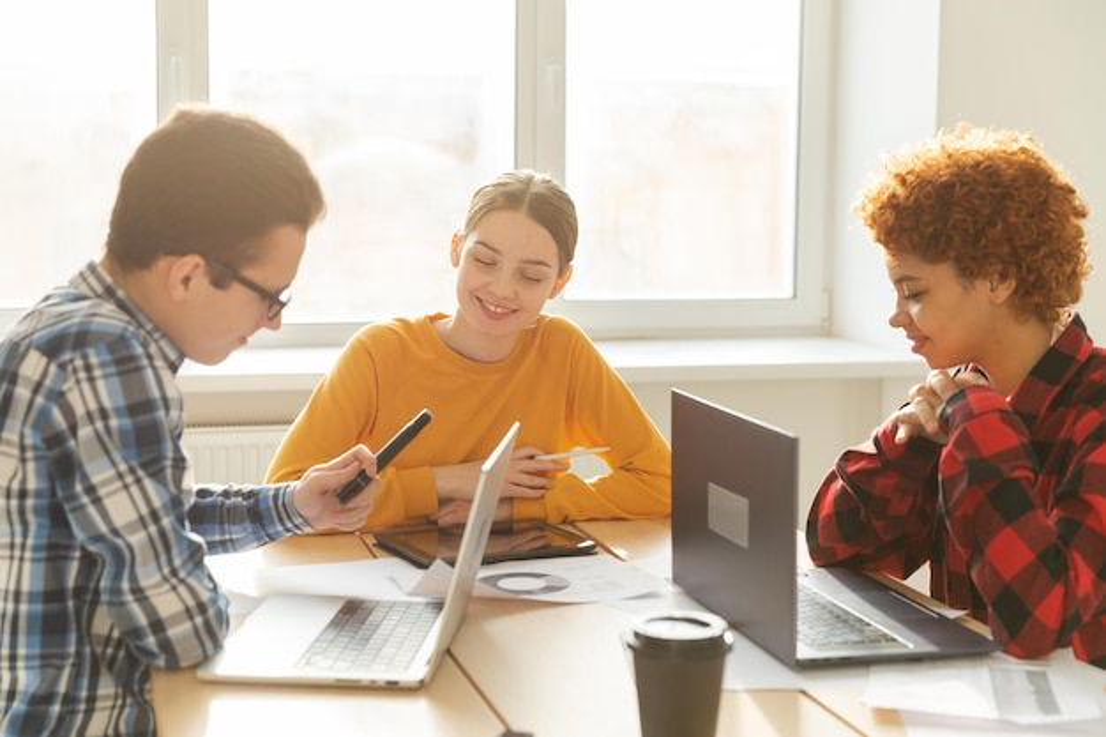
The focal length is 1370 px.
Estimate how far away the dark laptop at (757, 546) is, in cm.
147.0
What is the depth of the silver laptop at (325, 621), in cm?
139.1
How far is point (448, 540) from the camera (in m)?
1.860
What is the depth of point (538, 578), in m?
1.675
